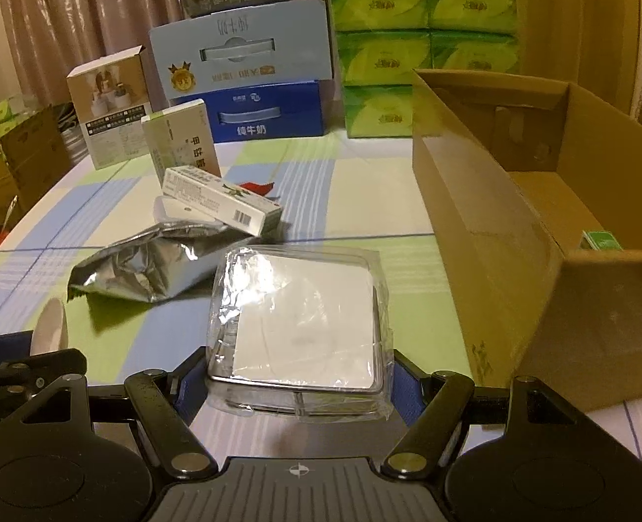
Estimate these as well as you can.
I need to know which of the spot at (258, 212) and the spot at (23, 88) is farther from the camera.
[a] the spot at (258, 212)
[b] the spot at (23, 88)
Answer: [b] the spot at (23, 88)
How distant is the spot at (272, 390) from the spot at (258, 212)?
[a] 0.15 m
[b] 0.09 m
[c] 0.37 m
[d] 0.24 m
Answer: [d] 0.24 m
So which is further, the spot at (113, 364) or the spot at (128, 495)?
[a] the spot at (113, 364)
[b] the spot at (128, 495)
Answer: [a] the spot at (113, 364)
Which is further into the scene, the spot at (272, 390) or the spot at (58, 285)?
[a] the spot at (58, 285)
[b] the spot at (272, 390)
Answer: [a] the spot at (58, 285)
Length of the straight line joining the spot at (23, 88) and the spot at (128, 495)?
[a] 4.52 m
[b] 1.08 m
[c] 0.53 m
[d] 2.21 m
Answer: [d] 2.21 m
